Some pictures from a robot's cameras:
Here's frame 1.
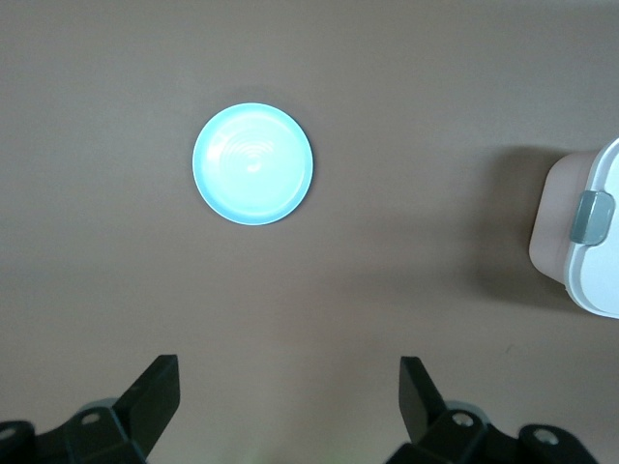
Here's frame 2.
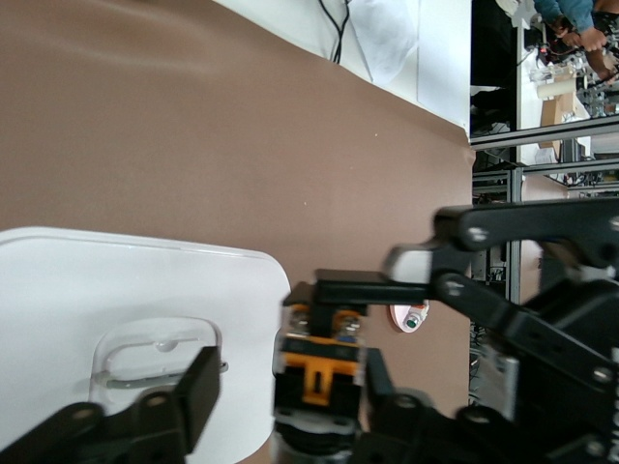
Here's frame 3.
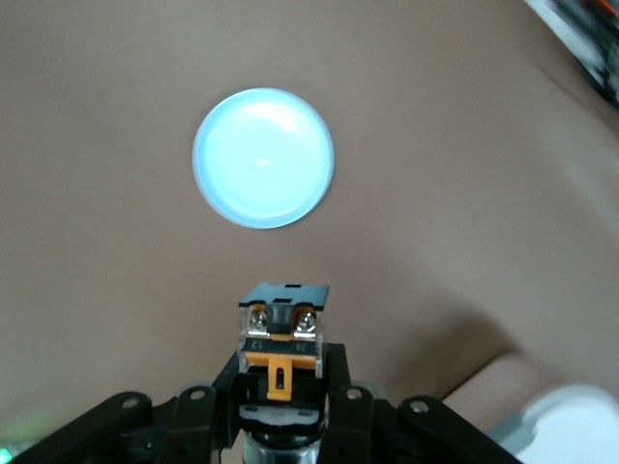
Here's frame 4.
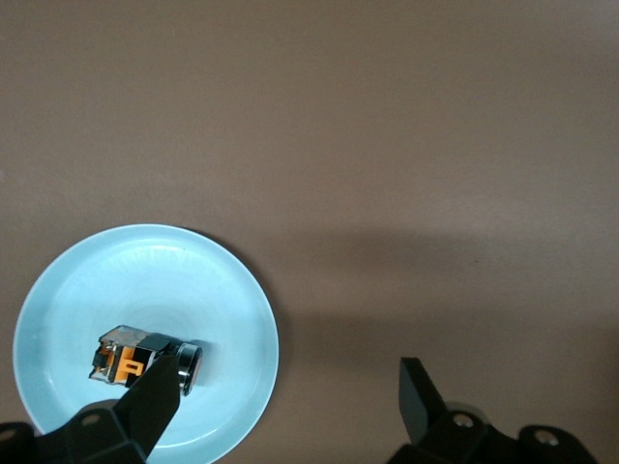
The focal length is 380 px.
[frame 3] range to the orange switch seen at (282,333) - 132 mm
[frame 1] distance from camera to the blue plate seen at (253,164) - 589 mm
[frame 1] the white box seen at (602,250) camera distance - 459 mm
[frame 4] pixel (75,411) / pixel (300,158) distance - 255 mm
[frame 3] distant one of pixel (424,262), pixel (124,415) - pixel (424,262)
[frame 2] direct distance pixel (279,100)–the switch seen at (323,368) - 586 mm
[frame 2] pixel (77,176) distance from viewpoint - 427 mm
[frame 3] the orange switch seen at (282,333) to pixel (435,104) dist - 473 mm
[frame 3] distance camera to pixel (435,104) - 514 mm
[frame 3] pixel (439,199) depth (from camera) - 539 mm
